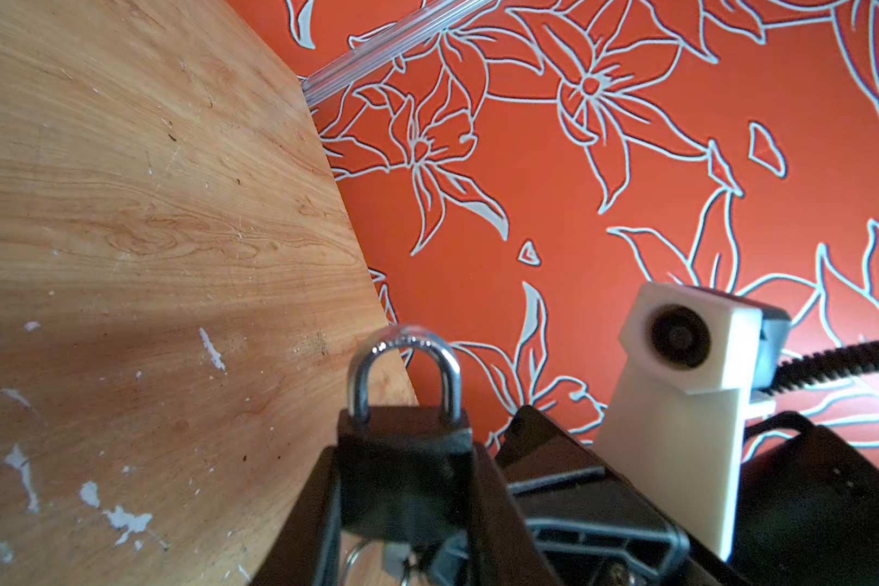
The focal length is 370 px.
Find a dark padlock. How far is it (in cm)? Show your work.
Position in the image: (403, 447)
Edges: (337, 434), (472, 437)
Apparent span = √((472 − 337)² + (437 − 434)²) = 135 px
Real span ≈ 3.1 cm
Depth = focal length × real span / apparent span = 370 × 3.1 / 135 = 8.5 cm
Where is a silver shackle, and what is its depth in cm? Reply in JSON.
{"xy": [410, 337], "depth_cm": 8.2}
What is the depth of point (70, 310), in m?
0.16
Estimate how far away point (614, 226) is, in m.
0.59
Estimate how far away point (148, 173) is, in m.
0.23
